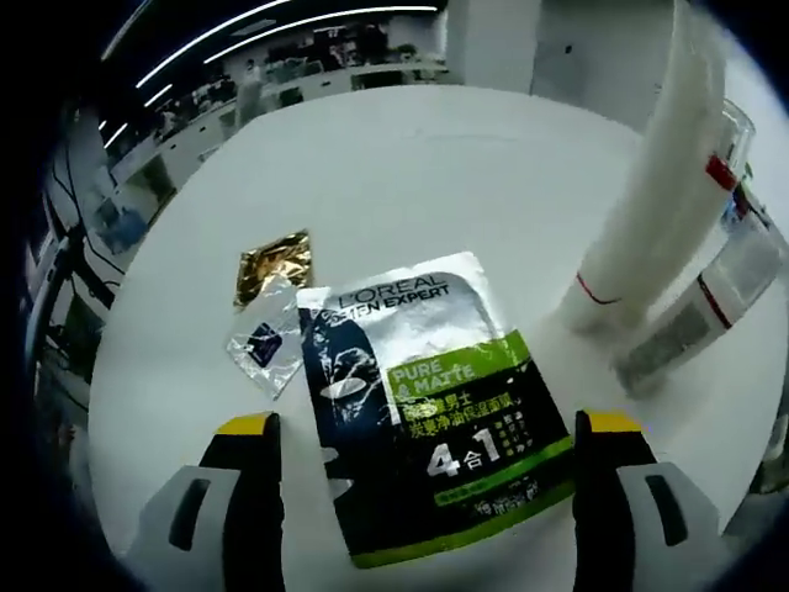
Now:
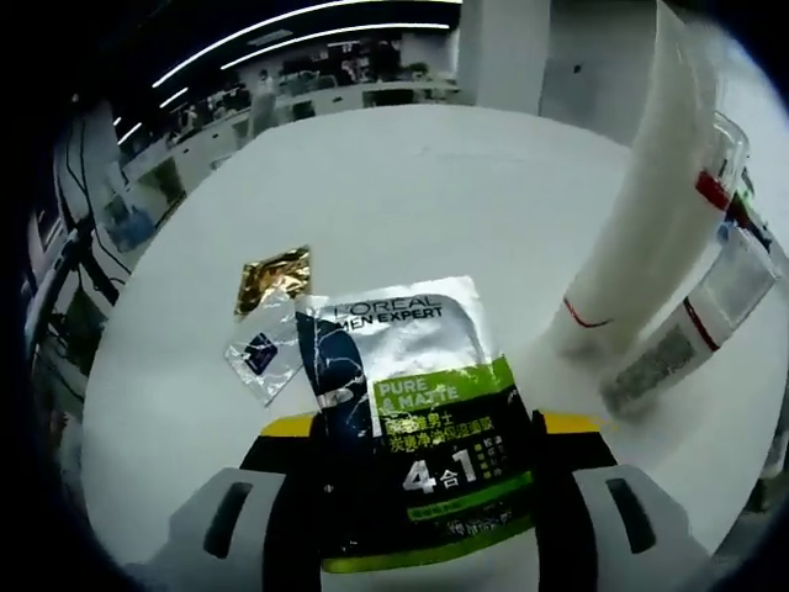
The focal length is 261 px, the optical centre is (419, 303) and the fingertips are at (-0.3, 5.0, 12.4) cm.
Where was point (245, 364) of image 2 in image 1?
[249, 357]
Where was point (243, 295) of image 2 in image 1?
[242, 285]
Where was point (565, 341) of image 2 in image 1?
[577, 317]
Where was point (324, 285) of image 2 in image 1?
[326, 271]
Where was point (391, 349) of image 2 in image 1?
[401, 333]
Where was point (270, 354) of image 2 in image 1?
[275, 345]
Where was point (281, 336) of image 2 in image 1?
[286, 325]
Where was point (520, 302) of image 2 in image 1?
[528, 278]
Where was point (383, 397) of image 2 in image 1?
[398, 383]
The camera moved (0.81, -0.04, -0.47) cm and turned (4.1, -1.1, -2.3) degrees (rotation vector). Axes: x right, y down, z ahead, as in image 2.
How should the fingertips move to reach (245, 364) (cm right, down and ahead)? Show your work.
In image 1: (249, 357)
Lens distortion: too large to triangulate
Depth ≈ 13.7 cm
Right of the camera ≈ -11.2 cm
Down from the camera ≈ 3.9 cm
From the fingertips = (right, down, depth) − fingertips = (-11.2, 3.9, 13.7) − (-0.3, 5.0, 12.4) = (-10.9, -1.1, 1.3) cm
Between the fingers? no
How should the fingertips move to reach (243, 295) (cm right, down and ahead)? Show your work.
In image 1: (242, 285)
Lens distortion: too large to triangulate
Depth ≈ 17.2 cm
Right of the camera ≈ -13.9 cm
Down from the camera ≈ -0.7 cm
From the fingertips = (right, down, depth) − fingertips = (-13.9, -0.7, 17.2) − (-0.3, 5.0, 12.4) = (-13.6, -5.7, 4.8) cm
Between the fingers? no
